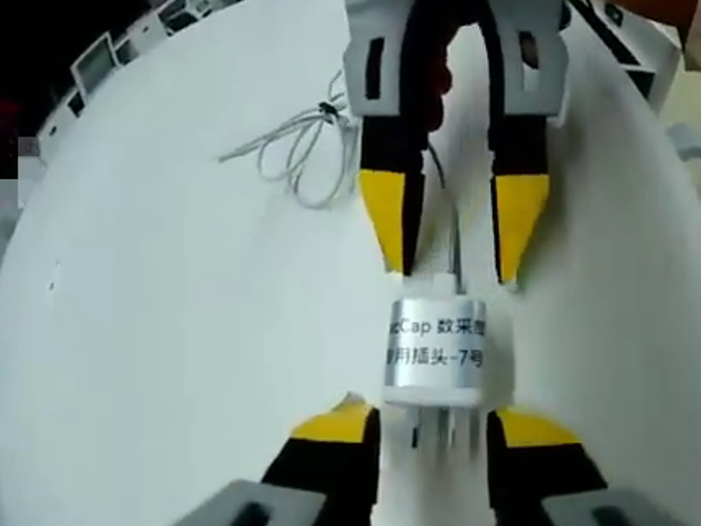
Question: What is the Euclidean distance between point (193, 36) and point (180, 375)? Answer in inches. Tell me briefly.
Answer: Around 28.6 in.

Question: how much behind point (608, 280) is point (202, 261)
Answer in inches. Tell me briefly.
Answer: About 3.6 in.

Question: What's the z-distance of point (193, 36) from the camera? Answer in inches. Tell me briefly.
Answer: 22.8 in or so.

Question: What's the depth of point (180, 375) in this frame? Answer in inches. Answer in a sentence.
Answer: It's roughly 7.3 in from the lens.

